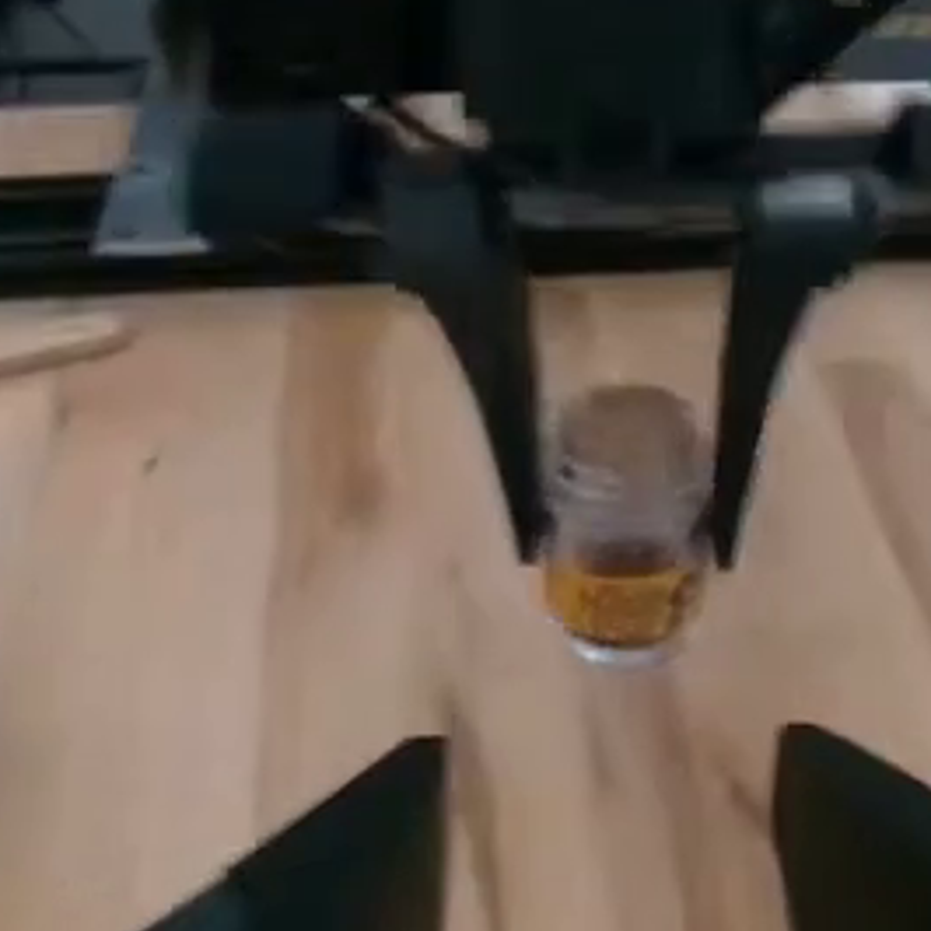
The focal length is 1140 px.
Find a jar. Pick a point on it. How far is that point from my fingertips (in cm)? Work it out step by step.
Where the fingertips would meet: at (622, 791), depth ≈ 11.0 cm
Jar: at (628, 453), depth ≈ 25.4 cm
Ahead = object depth − fingertip depth = 25.4 − 11.0 = 14.4 cm
Right of the fingertips ≈ 1.5 cm
Down from the fingertips ≈ -5.0 cm
Distance = √(ahead² + right² + down²) = √(14.4² + 1.5² + (-5.0)²) = 15.3 cm
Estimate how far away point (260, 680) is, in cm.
36.9
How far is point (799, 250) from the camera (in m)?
0.228
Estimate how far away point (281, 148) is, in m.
0.237
